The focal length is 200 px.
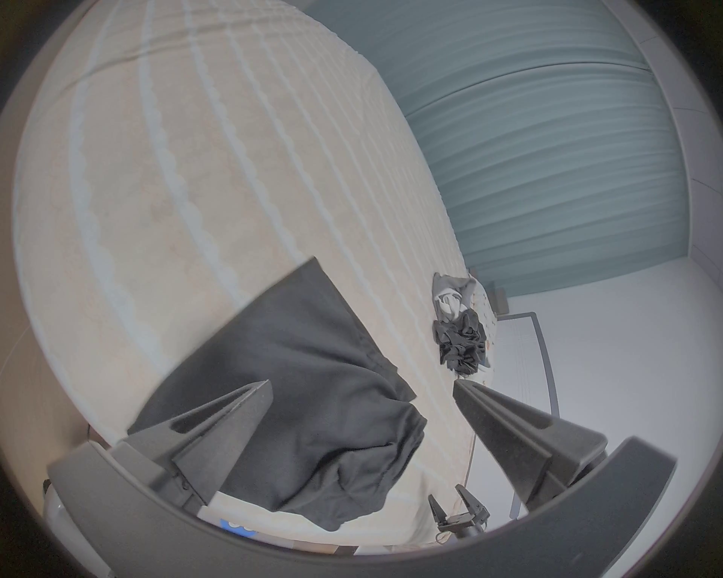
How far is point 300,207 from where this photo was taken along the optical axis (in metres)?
0.212

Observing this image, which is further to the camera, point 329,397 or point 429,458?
point 429,458

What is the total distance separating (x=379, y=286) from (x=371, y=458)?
250mm

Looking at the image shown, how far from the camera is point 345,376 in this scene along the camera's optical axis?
0.203m

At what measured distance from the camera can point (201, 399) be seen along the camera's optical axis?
99 mm

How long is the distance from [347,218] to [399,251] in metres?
0.163

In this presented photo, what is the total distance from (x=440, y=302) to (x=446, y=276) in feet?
0.345

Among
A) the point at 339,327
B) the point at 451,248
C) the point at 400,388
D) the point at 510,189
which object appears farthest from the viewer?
the point at 510,189

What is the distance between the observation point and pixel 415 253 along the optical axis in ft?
1.566

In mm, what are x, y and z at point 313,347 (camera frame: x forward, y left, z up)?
(180, 44, -56)

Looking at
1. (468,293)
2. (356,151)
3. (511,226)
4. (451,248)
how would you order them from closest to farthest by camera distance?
1. (356,151)
2. (468,293)
3. (451,248)
4. (511,226)

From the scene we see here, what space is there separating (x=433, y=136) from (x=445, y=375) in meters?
1.534

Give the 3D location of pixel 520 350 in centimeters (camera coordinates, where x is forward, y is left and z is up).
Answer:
(101.4, -104.2, -39.7)

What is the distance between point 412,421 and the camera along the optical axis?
11.33 inches

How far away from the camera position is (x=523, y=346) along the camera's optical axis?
3.357 feet

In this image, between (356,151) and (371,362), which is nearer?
(371,362)

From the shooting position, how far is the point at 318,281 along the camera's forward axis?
20.5cm

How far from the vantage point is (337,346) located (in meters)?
0.202

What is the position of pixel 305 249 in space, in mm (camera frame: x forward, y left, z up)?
(209, 60, 44)

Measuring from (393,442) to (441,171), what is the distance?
1610mm

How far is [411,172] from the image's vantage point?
64.5 centimetres

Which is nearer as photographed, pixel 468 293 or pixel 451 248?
pixel 468 293

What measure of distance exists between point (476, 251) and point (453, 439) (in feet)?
4.658
